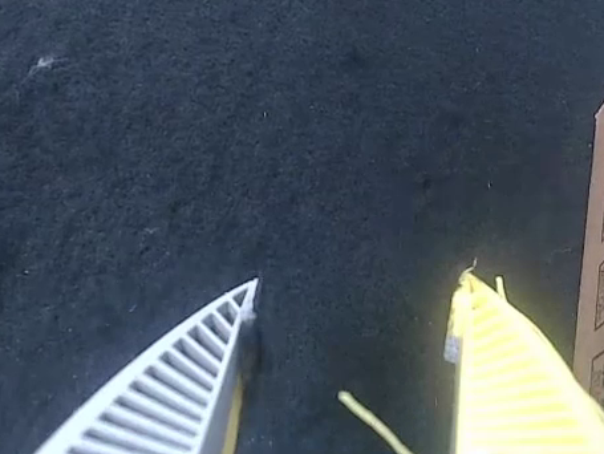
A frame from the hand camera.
How far does pixel [49, 436] sit from pixel [344, 445]?
1: 5.5 inches
2: 3.1 inches
-> 2
Is pixel [11, 181] in front of pixel [49, 436], as seen from the camera?
1: Yes
2: No
-> 2
Give the depth of pixel [490, 113] relative to the camera.
1: 15.5 inches
2: 5.6 inches
3: 9.3 inches
4: 3.3 inches
-> 3
Give the depth of pixel [302, 282] relative to the camera.
1: 7.6 inches
2: 13.5 inches
-> 1
